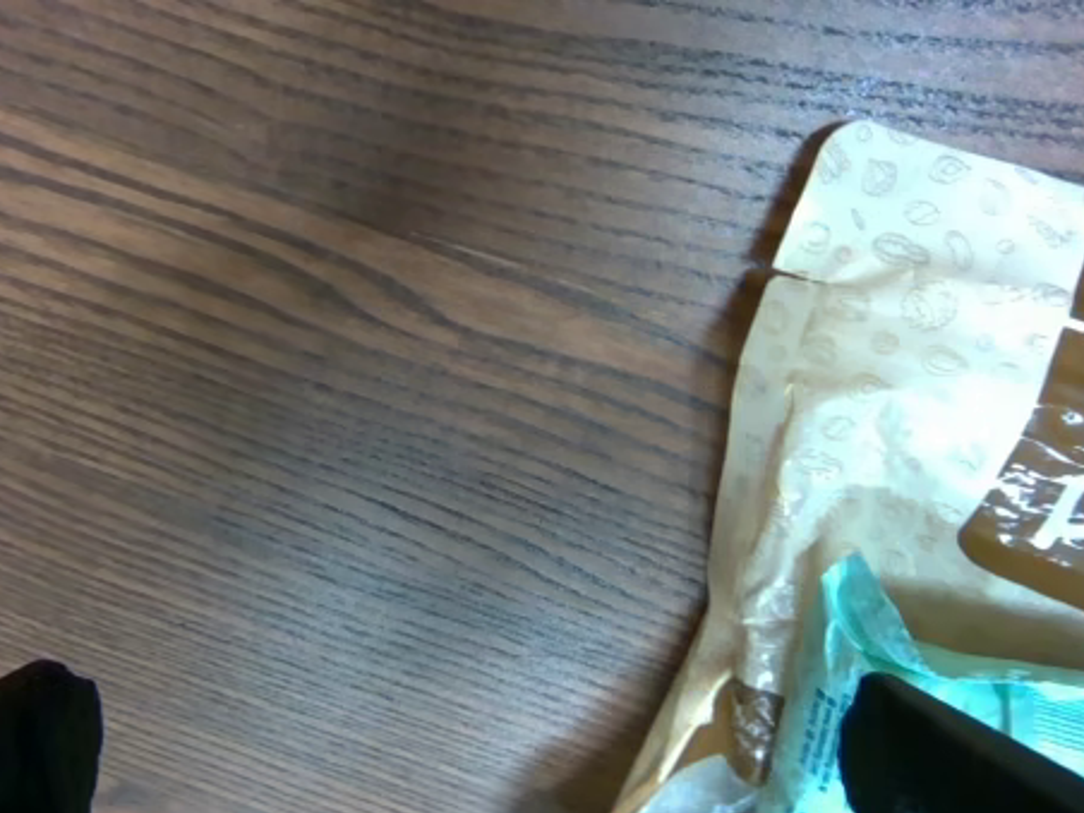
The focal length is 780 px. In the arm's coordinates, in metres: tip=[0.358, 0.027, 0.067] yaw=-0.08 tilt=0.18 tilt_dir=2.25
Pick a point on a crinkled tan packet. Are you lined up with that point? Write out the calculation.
Crinkled tan packet: at (914, 322)
Going straight down, the gripper lands at: (502, 482)
Gap right in the picture ≈ 0.075 m
Gap up in the picture ≈ 0.037 m
Picture right, in the arm's axes = (cos(yaw), sin(yaw)) = (cos(-0.08), sin(-0.08)) = (0.997, -0.080)
Picture up, in the arm's axes = (-sin(yaw), cos(yaw)) = (0.080, 0.997)
Move = gap right × picture right + gap up × picture up = 0.075 × (0.997, -0.080) + 0.037 × (0.080, 0.997) = (0.078, 0.031) m
Goal = tip + move = (0.358, 0.027) + (0.078, 0.031) = (0.436, 0.058) m
Length of the move = √(0.078² + 0.031²) = 0.084 m
Lined up (within 0.02 m)? 0.084 ≥ 0.02, so no
